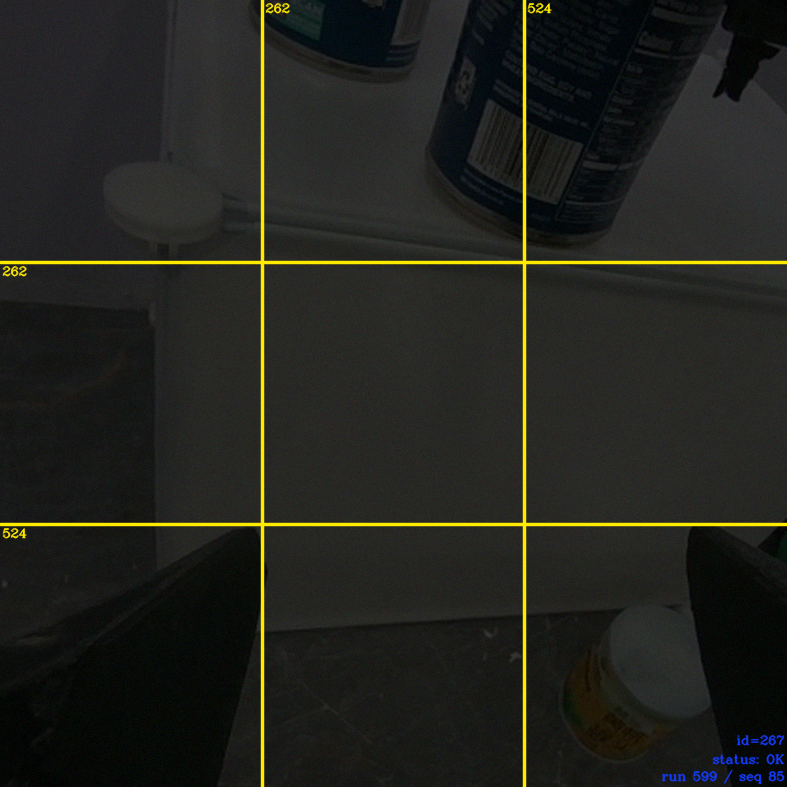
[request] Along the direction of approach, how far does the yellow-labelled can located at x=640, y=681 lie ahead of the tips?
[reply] 3.6 inches
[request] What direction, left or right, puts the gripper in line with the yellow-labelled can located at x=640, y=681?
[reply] right
